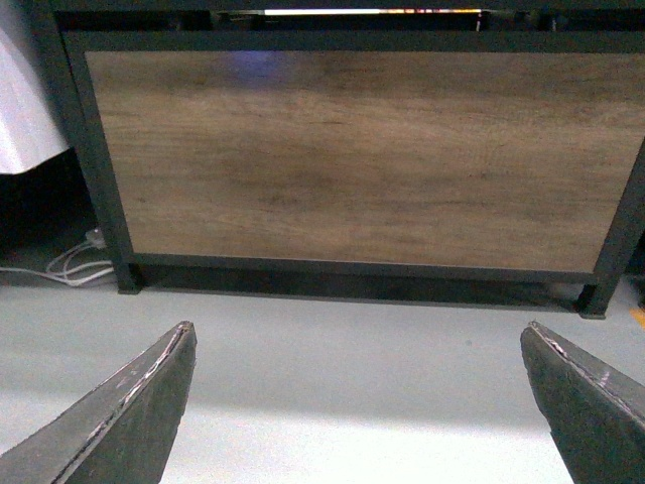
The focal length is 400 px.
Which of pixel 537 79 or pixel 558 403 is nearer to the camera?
pixel 558 403

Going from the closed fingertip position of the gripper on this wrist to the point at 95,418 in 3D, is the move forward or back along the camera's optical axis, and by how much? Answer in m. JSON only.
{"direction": "back", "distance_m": 0.034}

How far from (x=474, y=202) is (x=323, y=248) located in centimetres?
30.2

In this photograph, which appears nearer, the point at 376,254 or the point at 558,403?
the point at 558,403

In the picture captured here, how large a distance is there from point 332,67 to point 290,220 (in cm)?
28.9

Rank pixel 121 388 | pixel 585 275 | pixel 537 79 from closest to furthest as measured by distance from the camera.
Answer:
pixel 121 388 < pixel 537 79 < pixel 585 275

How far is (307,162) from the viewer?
73.1 centimetres

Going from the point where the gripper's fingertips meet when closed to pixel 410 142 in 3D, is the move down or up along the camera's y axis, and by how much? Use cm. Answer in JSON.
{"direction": "up", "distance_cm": 20.4}

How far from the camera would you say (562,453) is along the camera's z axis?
0.086 metres

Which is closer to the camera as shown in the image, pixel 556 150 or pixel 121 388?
pixel 121 388

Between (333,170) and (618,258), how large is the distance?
0.585 meters

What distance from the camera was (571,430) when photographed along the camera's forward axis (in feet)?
0.271

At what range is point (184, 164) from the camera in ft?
2.474

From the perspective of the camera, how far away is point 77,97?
27.19 inches

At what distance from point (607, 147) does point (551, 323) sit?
368 mm

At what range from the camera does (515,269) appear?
0.809 m

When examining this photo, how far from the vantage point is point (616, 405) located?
2.80 inches

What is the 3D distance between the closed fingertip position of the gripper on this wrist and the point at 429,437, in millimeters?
626

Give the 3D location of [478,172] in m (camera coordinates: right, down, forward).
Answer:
(0.279, -0.133, 0.718)

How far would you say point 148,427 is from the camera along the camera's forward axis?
0.078 m

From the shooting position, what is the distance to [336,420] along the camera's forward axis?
0.666 m

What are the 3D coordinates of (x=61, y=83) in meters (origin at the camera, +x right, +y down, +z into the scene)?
(-0.450, -0.282, 0.685)

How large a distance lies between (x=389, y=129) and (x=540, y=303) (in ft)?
1.752

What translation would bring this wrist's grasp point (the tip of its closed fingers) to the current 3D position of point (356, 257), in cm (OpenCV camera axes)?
(6.0, 0.0, 72.1)

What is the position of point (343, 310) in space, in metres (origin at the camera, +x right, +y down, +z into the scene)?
(0.044, 0.137, 0.869)

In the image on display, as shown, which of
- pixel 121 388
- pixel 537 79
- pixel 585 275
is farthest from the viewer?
pixel 585 275

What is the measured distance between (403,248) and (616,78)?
43.4 cm
